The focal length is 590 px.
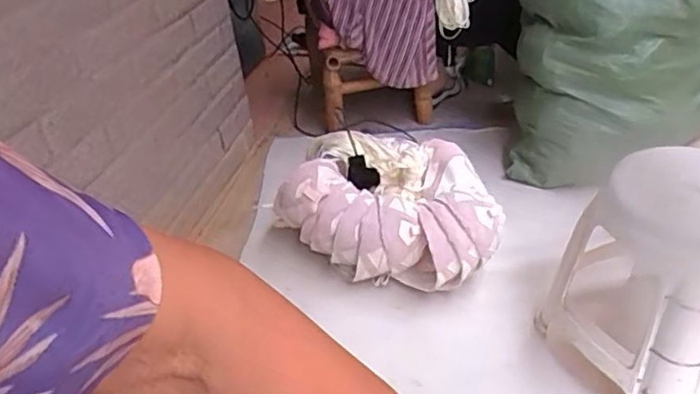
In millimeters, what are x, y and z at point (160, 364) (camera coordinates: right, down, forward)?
(-85, 76, 271)

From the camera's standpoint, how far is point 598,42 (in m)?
1.131

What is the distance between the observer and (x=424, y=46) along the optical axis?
143.6 cm

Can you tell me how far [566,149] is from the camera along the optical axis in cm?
129.8

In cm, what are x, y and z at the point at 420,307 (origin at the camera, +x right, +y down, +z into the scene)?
(12.9, 20.0, 105.2)

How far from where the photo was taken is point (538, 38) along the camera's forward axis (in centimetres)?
121.4

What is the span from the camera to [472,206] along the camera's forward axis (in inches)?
38.66

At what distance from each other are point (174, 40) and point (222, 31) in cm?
20.1

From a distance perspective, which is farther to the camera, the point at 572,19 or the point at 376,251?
the point at 572,19

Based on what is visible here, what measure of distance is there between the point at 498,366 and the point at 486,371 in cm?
2.0

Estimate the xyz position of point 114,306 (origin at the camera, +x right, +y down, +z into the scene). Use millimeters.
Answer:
(-88, 41, 229)

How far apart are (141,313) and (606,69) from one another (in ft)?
3.658

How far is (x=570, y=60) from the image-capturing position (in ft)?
3.844

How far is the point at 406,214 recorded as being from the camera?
1020 mm

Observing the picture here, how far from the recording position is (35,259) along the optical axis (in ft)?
0.660

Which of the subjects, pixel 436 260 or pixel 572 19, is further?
pixel 572 19

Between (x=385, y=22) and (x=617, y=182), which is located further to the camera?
(x=385, y=22)

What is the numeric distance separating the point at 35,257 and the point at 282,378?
0.125 metres

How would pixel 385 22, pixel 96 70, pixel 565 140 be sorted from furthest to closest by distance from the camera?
pixel 385 22 → pixel 565 140 → pixel 96 70

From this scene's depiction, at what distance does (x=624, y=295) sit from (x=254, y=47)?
3.472ft

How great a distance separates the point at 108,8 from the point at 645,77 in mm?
976

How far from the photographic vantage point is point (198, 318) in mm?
276

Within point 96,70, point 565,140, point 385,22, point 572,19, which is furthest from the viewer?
point 385,22
